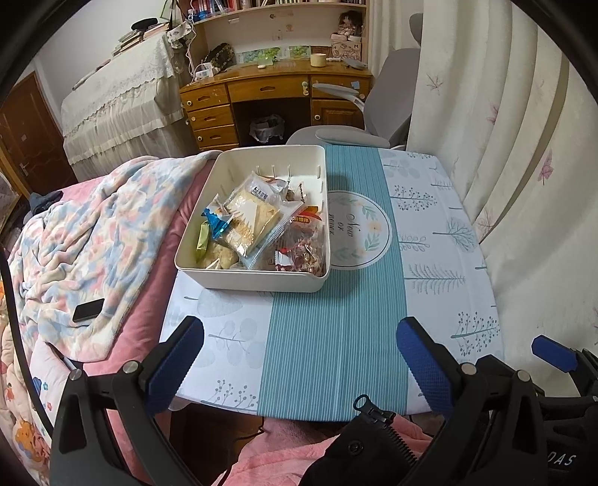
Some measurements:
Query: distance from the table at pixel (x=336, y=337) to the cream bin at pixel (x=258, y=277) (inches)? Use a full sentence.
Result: Going straight from the table at pixel (x=336, y=337) to the cream bin at pixel (x=258, y=277) covers 6.0 in.
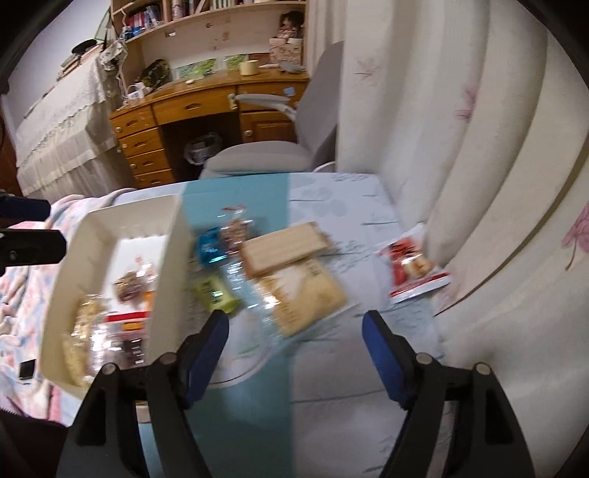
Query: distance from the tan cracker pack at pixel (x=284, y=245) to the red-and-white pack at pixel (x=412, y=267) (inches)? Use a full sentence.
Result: Going straight from the tan cracker pack at pixel (x=284, y=245) to the red-and-white pack at pixel (x=412, y=267) covers 7.2 in.
